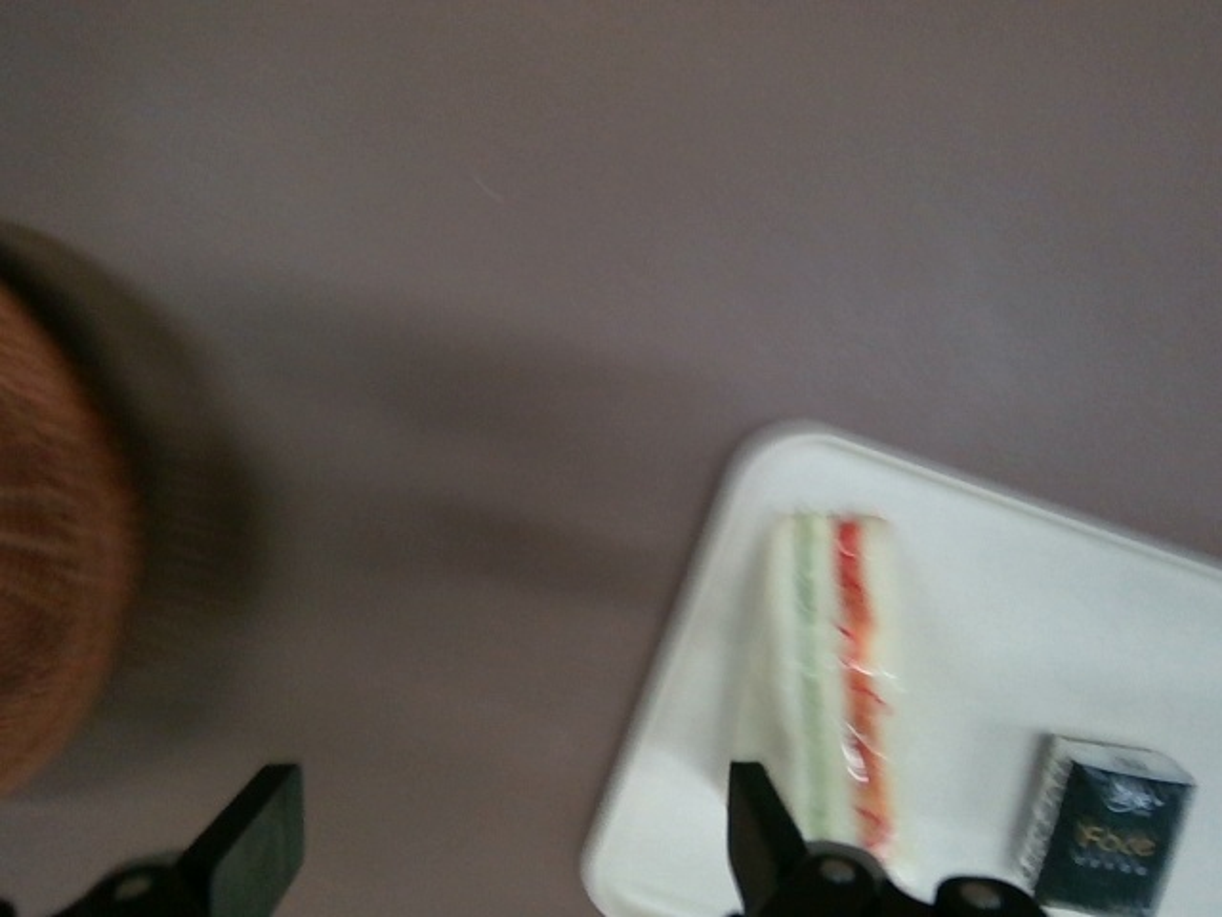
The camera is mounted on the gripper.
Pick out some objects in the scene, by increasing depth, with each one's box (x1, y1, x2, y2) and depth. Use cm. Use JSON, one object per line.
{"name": "dark green box", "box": [1020, 737, 1193, 917], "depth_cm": 31.1}
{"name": "wrapped sandwich", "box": [733, 514, 897, 862], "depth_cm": 31.9}
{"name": "white tray", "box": [582, 426, 1222, 917], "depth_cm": 32.2}
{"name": "brown woven basket", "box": [0, 287, 139, 793], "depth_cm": 32.2}

